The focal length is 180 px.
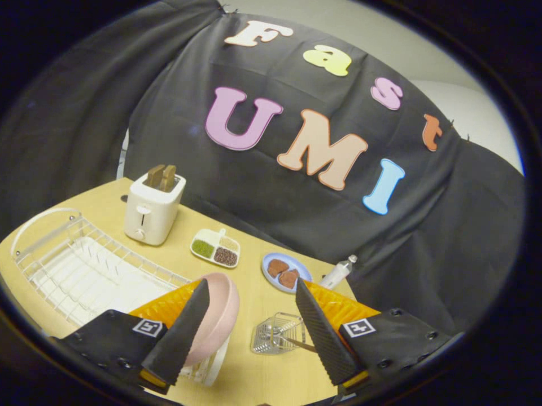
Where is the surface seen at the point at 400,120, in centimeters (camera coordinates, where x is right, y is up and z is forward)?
(72.5, 53.2, 73.4)

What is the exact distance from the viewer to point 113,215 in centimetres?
46.6

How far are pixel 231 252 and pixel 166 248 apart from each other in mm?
221

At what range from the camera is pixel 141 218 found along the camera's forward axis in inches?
16.04

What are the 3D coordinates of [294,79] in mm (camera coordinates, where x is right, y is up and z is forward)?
(125, 679, 690)

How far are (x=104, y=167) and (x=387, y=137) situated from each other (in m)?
1.497

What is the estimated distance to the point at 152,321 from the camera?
0.059 metres

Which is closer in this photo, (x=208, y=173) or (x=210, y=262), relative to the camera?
(x=210, y=262)

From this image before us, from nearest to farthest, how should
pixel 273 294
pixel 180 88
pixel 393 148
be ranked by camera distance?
1. pixel 273 294
2. pixel 180 88
3. pixel 393 148

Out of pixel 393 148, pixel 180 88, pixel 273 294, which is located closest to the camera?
pixel 273 294

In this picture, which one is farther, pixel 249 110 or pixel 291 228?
pixel 291 228

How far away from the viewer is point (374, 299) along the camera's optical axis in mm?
899

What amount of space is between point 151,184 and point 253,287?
1.535 ft

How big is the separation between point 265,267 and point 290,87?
0.893 m

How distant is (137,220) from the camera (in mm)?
407

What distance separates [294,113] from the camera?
754 millimetres

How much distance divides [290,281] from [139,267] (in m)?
0.473

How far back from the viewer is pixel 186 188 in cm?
87.7

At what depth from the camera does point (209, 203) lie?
2.981 ft

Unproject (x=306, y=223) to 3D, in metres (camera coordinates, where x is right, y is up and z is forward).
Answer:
(0.181, -0.119, 0.925)

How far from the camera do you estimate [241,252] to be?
2.109ft

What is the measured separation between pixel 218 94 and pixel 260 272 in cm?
90.2
